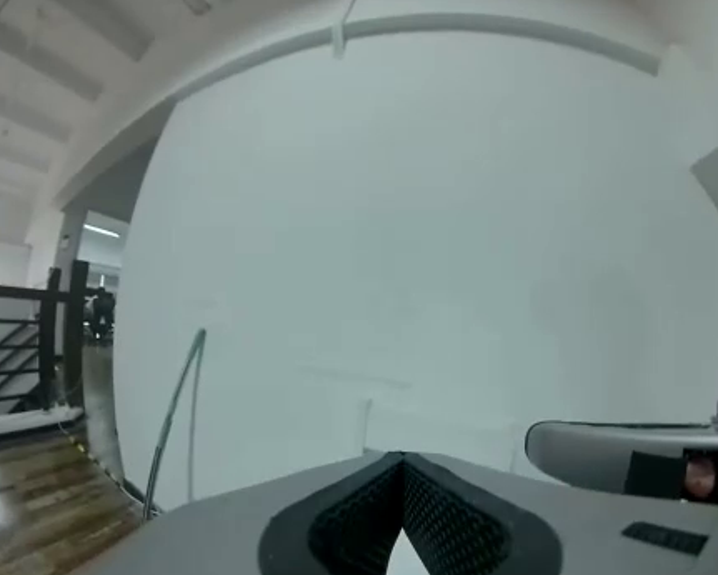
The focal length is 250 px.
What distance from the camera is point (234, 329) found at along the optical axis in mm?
700

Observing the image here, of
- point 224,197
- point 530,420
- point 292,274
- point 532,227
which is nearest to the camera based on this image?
point 530,420

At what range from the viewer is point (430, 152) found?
61.3 centimetres

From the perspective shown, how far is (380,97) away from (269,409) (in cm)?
96.1

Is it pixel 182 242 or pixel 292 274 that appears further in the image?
pixel 182 242

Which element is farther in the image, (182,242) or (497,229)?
(182,242)

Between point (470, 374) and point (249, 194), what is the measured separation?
82.0 cm

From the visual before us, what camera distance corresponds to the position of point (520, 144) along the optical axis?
0.54 m

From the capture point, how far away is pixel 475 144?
0.58 m

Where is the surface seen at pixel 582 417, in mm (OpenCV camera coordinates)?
(483, 269, 369)

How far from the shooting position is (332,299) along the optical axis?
61.5cm

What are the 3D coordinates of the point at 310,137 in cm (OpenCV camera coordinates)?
(-15.7, -46.7, 75.2)

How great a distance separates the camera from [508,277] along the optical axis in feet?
1.61

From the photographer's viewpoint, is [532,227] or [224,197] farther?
[224,197]

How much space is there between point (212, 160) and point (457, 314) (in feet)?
3.39

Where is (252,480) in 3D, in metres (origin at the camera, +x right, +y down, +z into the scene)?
(-0.339, 0.553, 0.596)

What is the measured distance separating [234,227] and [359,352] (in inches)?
22.11

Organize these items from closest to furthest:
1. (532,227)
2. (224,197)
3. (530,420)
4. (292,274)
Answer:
1. (530,420)
2. (532,227)
3. (292,274)
4. (224,197)

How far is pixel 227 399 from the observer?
0.67 metres

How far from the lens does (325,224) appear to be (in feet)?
2.18

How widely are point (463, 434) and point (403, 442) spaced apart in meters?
0.14

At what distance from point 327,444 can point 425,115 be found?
91.4cm

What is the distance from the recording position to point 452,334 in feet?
1.66
